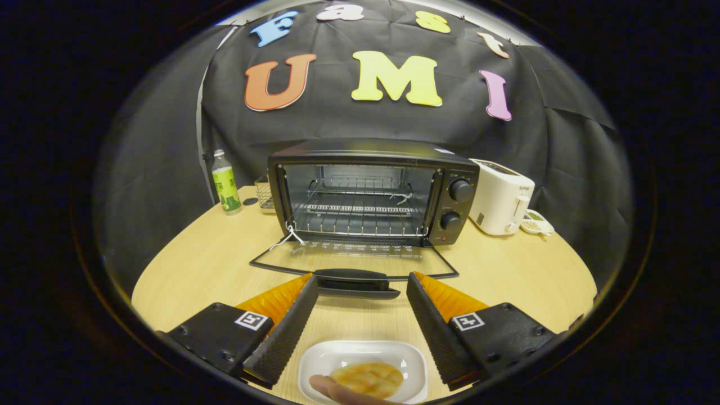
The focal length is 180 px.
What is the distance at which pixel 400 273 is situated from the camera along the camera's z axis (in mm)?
284

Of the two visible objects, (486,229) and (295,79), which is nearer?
(486,229)

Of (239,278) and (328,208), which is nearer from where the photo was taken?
(239,278)

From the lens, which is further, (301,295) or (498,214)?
(498,214)

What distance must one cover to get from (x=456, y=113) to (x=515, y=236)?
54.2cm

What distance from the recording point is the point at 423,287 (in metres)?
0.116

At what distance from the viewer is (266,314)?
7.6 cm

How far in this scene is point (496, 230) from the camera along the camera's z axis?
1.163 feet

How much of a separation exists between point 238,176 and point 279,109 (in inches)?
13.87

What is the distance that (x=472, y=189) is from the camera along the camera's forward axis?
0.247 meters

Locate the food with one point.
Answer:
[367, 378]

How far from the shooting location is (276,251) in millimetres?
322

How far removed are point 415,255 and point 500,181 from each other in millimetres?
252

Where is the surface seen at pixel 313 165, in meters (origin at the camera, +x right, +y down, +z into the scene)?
(-0.073, -0.073, 0.249)

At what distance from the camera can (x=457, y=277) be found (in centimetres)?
26.8

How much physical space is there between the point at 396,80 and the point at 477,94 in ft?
1.163

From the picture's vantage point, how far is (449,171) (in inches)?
9.61

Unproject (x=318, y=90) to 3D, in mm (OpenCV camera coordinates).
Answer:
(-165, -493, 512)
